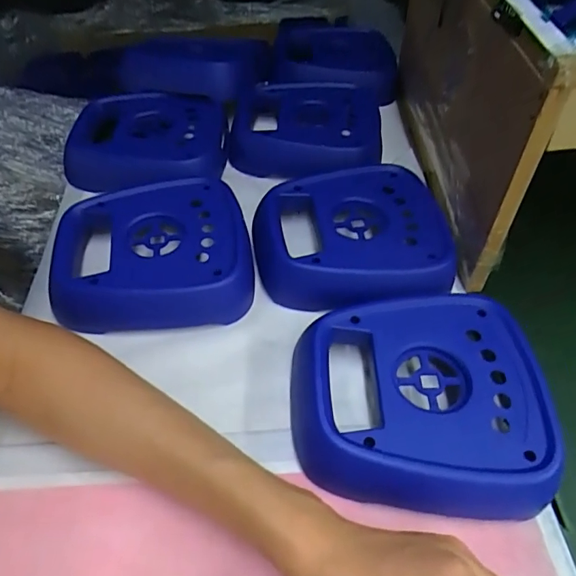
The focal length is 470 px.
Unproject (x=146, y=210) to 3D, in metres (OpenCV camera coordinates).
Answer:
(-0.134, -0.073, 0.444)

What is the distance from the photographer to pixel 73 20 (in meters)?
1.525

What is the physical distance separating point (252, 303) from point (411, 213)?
0.574 feet

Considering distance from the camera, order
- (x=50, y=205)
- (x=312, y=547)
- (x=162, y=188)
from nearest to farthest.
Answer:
(x=312, y=547)
(x=162, y=188)
(x=50, y=205)

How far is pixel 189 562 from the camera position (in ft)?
0.951

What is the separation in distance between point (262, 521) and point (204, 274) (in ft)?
0.647

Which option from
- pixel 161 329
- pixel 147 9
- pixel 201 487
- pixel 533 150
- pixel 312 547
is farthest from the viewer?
pixel 147 9

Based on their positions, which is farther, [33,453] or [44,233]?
[44,233]

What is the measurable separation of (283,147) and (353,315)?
24.6 cm

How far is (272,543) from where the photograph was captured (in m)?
0.258

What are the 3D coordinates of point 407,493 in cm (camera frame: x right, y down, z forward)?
(7.5, 13.0, 29.6)

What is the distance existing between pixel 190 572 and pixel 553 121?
36.8cm

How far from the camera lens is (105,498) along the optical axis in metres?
0.311

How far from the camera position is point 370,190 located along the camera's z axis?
1.541 ft

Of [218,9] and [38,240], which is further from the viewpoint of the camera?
[218,9]

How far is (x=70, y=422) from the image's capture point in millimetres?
302

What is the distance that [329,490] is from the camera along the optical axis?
12.37 inches

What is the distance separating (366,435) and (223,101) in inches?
19.05

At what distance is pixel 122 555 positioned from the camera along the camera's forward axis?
29.4cm

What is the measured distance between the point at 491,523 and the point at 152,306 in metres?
0.288

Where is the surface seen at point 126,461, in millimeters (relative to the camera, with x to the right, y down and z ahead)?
(-102, 110, 298)

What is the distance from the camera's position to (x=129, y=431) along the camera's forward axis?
288 mm

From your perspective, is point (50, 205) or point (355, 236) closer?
point (355, 236)
